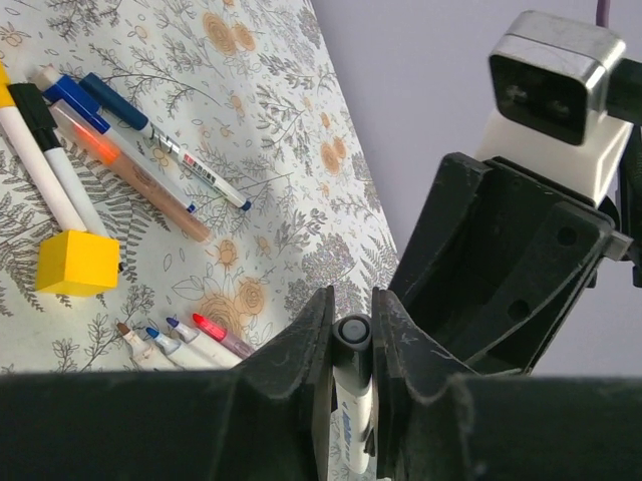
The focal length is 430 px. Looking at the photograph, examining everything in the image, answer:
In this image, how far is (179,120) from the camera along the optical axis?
330 mm

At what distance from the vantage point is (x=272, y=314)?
1.172ft

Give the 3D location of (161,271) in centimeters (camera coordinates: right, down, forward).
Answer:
(-9.9, 1.9, 28.0)

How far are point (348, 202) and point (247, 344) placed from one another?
25.8cm

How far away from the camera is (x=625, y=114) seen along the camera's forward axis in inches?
5.87

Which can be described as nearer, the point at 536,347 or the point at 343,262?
the point at 536,347

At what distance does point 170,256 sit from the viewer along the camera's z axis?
0.29 m

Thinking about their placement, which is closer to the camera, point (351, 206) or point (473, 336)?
point (473, 336)

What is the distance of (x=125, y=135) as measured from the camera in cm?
28.6

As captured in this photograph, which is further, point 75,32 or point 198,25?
point 198,25

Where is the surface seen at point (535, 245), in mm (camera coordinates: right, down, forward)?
(83, 2, 160)

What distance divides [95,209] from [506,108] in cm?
22.3

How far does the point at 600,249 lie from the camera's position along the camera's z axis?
0.511ft

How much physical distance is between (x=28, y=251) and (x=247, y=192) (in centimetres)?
17.9

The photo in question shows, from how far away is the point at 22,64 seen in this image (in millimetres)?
244

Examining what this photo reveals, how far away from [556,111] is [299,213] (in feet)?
0.98

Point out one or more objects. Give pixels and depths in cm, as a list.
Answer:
- yellow cube [77, 263]: 21.2 cm

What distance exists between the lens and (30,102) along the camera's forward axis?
229 mm
